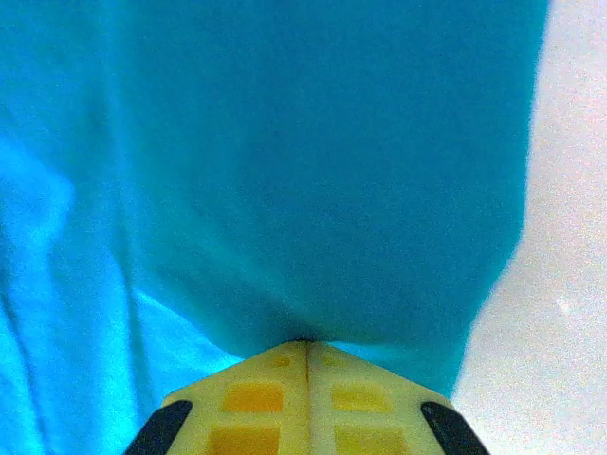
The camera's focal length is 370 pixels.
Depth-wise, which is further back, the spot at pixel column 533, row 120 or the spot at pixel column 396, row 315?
spot at pixel column 396, row 315
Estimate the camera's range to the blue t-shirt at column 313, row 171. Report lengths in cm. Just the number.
7.8
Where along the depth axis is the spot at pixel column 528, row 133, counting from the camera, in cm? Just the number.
6.7
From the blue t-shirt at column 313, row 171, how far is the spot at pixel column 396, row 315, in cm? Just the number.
3.9
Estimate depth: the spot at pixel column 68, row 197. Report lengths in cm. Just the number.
9.4
